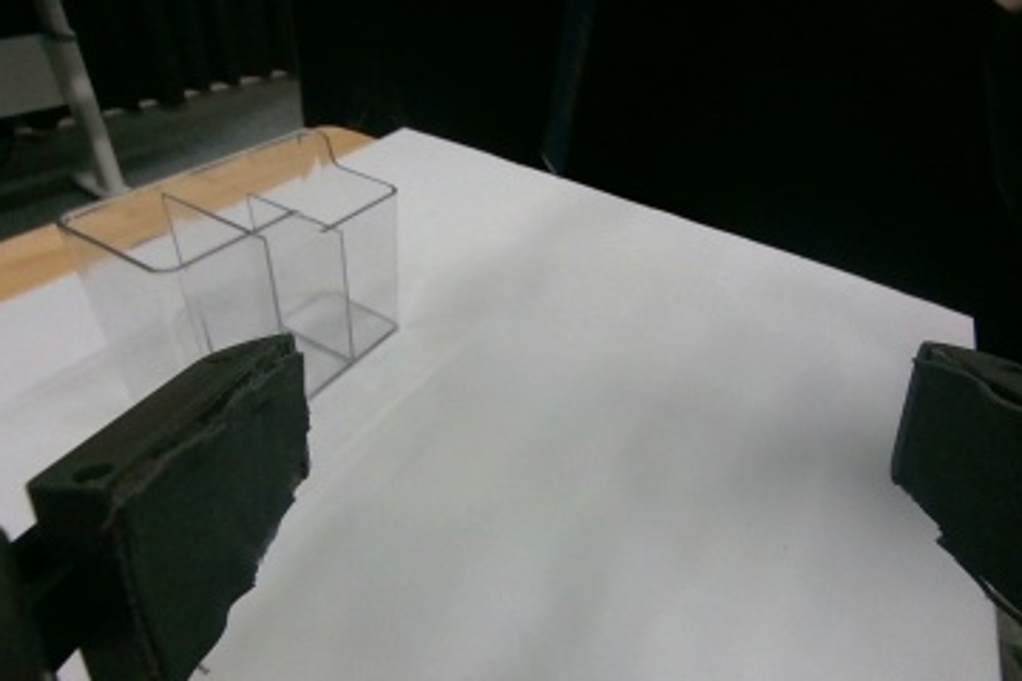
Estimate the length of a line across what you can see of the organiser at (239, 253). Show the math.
Actual size ≈ 13.3 cm
Edge pixels: (105, 335), (396, 231)
Apparent size = √((396 − 105)² + (335 − 231)²) = 309 px
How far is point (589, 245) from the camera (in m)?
0.46
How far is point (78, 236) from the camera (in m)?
0.22
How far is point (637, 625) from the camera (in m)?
0.24
